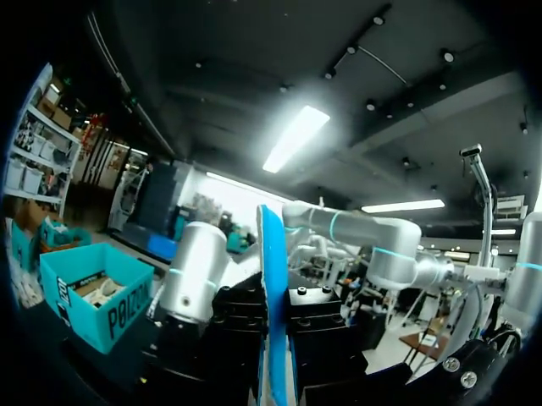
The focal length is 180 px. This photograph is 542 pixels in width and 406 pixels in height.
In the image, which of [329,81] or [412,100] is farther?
[329,81]

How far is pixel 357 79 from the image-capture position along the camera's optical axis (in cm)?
138.6

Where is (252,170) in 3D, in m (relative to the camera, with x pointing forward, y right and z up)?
(4.284, -0.570, 0.916)

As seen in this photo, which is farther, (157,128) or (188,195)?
(188,195)

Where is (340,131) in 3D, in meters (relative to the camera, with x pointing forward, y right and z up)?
(2.311, 0.935, 1.108)

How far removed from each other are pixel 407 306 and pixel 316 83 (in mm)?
4222

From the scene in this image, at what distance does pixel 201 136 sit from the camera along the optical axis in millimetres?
3464

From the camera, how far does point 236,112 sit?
254.8cm

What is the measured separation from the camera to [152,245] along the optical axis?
120.6cm

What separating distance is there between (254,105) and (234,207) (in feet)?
8.567

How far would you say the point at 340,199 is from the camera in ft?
14.702

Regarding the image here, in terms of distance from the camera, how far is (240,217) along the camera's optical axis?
4.332 metres

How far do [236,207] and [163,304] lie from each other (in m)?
4.190

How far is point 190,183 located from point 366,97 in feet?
13.685

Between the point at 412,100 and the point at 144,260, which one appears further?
the point at 412,100

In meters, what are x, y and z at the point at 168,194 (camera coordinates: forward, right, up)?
(1.605, -1.102, 0.143)

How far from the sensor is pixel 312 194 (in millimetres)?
4478

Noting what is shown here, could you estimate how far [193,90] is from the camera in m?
2.145

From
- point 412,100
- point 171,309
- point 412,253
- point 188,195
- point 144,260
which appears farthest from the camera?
point 188,195

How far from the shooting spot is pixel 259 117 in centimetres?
256.5

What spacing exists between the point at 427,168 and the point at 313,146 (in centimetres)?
205.2

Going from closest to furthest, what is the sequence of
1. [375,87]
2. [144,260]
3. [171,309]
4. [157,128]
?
[171,309] < [144,260] < [375,87] < [157,128]

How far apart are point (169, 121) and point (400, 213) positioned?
5.809 meters
